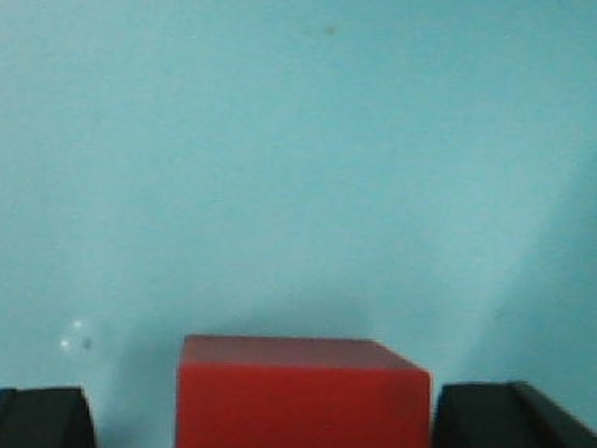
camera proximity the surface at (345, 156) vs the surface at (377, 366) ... the surface at (377, 366)
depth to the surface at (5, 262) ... 15.0 centimeters
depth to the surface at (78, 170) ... 15.2 centimeters
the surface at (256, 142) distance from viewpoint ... 15.8 centimeters
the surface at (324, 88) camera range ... 16.0 centimeters
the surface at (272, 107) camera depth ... 15.8 centimeters
